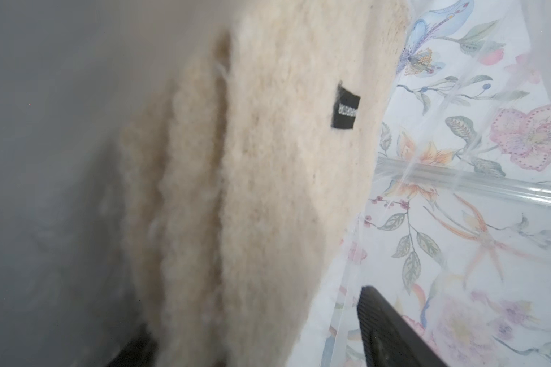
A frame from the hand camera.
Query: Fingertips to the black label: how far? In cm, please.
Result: 10.7
